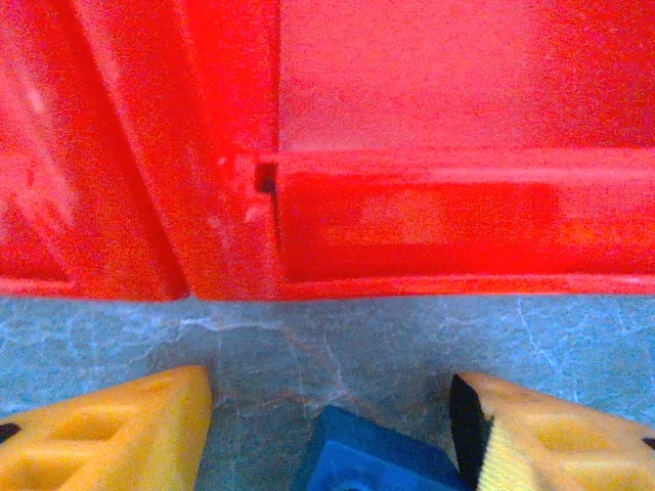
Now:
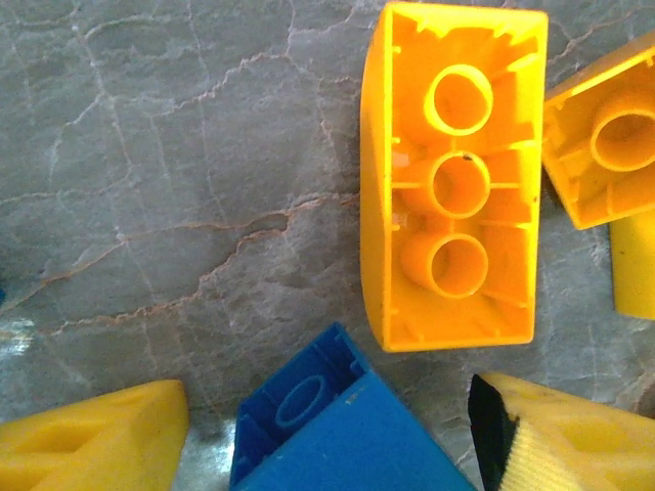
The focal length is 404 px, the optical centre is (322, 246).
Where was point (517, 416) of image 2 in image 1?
on the gripper
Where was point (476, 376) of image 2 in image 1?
on the gripper
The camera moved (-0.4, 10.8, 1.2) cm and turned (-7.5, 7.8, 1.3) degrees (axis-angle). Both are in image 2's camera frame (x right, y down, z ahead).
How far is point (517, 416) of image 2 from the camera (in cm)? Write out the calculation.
Match in image 1: it moves with the camera, so can't triangulate
Depth by eye ≈ 7.0 cm
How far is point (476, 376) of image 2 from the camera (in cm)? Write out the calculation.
Match in image 1: it moves with the camera, so can't triangulate
Depth by eye ≈ 8.9 cm
